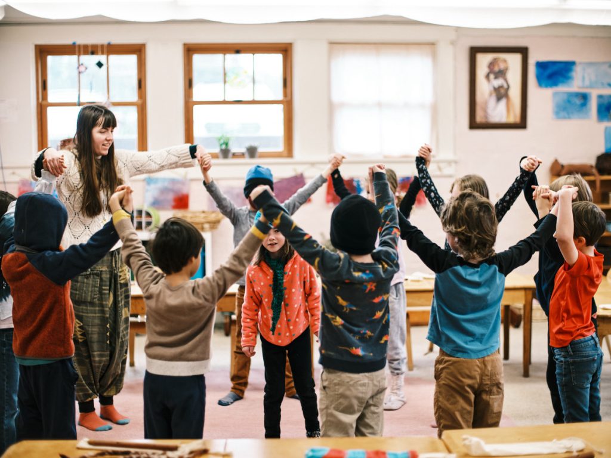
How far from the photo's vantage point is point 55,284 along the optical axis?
7.09 feet

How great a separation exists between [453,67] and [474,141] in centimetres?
70

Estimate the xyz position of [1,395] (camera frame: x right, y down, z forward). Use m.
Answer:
(-1.12, 0.61, 2.39)

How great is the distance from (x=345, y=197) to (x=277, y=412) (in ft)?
3.54

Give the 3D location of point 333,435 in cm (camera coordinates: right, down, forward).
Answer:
(9, 64, 201)

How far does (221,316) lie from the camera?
19.6 ft

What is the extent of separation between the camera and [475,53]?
5902 mm

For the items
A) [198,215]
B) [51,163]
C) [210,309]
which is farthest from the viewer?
[198,215]

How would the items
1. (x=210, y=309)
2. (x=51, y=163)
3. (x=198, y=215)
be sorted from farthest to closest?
(x=198, y=215), (x=51, y=163), (x=210, y=309)

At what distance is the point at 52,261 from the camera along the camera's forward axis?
2109 mm

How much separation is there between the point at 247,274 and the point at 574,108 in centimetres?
450

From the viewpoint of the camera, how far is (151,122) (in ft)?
19.0

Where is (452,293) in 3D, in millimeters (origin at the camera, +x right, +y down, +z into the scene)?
(499, 220, 2191)

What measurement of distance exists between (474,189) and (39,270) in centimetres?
188

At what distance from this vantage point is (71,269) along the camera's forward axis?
2098 mm

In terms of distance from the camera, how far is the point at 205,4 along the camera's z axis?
15.9 feet

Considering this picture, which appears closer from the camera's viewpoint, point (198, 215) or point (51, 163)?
point (51, 163)

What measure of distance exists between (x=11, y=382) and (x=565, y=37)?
556 centimetres

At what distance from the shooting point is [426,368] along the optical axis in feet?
14.6

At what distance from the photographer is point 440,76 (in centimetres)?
592

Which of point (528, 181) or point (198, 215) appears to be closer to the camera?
point (528, 181)

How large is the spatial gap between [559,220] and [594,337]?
568 millimetres

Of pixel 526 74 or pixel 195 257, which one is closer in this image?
pixel 195 257
